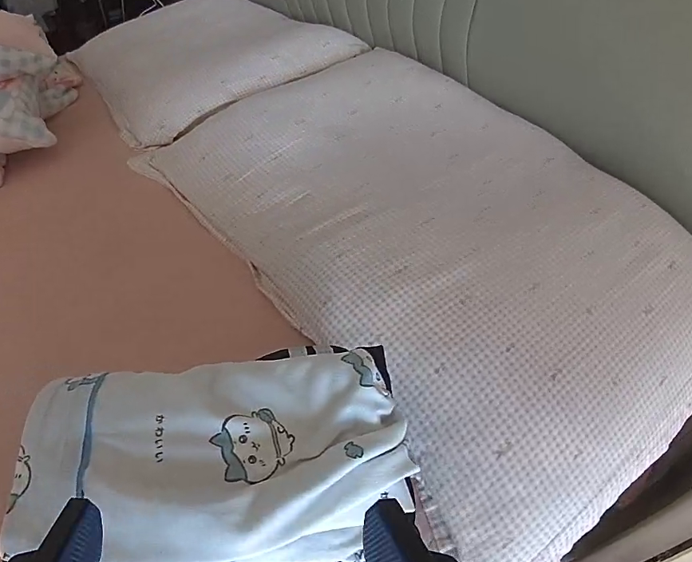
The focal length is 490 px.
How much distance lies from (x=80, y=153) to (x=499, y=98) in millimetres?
637

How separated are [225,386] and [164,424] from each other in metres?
0.032

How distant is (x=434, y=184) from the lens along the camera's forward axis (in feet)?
1.536

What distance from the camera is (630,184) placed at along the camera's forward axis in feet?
1.541

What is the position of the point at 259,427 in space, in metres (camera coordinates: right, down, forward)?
(-0.035, 0.060, 0.196)

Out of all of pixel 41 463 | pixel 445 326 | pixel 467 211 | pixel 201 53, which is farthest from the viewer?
pixel 201 53

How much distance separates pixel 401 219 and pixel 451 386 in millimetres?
168

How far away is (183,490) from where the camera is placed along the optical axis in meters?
0.169

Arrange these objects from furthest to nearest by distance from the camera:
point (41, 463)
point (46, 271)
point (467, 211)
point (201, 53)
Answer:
point (201, 53)
point (46, 271)
point (467, 211)
point (41, 463)

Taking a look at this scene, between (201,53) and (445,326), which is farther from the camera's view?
(201,53)

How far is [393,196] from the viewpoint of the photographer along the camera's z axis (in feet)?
1.513

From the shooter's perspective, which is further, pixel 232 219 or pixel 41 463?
pixel 232 219

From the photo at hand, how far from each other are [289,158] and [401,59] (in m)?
0.260

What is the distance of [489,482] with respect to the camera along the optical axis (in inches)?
11.25

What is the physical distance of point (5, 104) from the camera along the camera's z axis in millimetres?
635

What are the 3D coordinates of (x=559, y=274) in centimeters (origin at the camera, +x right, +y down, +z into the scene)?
(16.8, -1.2, 36.6)

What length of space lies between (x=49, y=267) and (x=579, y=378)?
0.572m

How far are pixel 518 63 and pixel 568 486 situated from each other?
47.6 cm

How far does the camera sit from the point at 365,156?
528 millimetres

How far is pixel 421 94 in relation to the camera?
0.601 m

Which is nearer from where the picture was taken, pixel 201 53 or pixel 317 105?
pixel 317 105

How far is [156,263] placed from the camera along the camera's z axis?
0.536 meters

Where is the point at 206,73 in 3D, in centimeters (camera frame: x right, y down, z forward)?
(-21.0, -35.3, 75.7)
